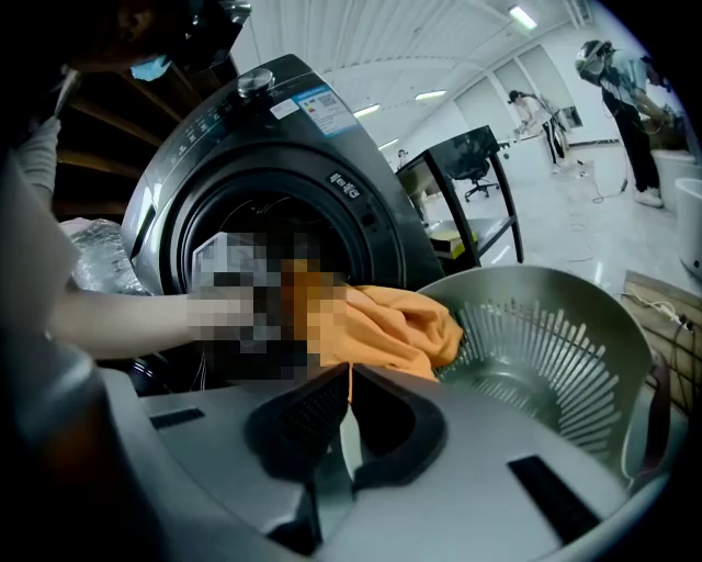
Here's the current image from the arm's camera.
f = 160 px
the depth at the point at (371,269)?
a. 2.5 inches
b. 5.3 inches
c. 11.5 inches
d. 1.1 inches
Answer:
c. 11.5 inches
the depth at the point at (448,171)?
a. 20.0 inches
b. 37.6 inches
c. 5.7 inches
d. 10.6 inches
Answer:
a. 20.0 inches
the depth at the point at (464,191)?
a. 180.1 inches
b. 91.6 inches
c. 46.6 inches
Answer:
b. 91.6 inches
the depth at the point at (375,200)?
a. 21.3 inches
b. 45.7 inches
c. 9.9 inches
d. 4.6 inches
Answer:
c. 9.9 inches
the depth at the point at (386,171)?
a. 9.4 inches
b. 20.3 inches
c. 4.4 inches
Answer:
a. 9.4 inches
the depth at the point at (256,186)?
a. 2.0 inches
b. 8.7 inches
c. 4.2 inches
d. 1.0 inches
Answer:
b. 8.7 inches
